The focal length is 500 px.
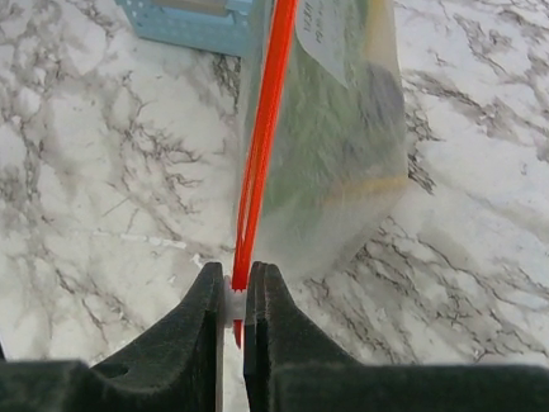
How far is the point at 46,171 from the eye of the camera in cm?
48.9

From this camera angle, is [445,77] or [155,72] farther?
[155,72]

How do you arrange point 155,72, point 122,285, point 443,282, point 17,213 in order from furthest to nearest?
point 155,72 → point 17,213 → point 122,285 → point 443,282

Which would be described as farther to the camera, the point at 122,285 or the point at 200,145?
the point at 200,145

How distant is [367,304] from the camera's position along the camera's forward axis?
1.289ft

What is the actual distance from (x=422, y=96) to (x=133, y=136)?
0.938ft

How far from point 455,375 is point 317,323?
1.201ft

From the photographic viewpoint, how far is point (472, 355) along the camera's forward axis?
14.45 inches

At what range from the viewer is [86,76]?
54.4 centimetres

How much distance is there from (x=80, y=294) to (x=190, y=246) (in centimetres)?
10.2

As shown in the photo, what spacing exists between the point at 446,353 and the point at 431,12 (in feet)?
1.174

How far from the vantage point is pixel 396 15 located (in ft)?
1.760

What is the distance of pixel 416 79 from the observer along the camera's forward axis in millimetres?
493

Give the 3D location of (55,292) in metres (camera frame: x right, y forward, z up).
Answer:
(-0.190, 0.426, -0.075)

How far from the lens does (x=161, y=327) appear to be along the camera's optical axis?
0.094 m

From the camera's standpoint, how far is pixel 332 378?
3.6 centimetres

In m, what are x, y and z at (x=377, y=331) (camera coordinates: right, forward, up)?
(0.078, 0.382, -0.096)

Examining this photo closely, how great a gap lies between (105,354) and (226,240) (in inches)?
5.30

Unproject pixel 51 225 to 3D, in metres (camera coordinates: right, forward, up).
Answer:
(-0.208, 0.458, -0.018)

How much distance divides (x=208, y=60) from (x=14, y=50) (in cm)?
24.0

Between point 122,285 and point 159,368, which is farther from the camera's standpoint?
point 122,285

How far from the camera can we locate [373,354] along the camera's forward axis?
375 millimetres

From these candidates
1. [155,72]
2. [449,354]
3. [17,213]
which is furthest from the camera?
[155,72]
